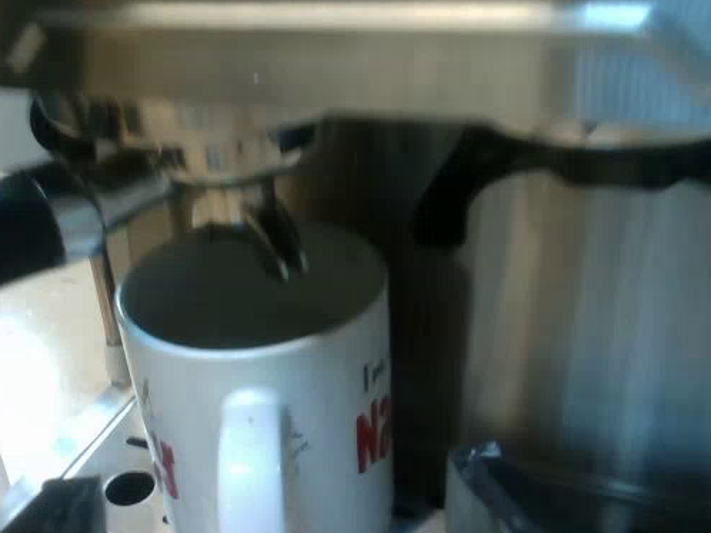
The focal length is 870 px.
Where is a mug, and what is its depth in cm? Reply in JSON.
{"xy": [261, 373], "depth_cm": 23.1}
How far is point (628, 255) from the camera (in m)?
0.248
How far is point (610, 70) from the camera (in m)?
0.128
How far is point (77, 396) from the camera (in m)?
0.468
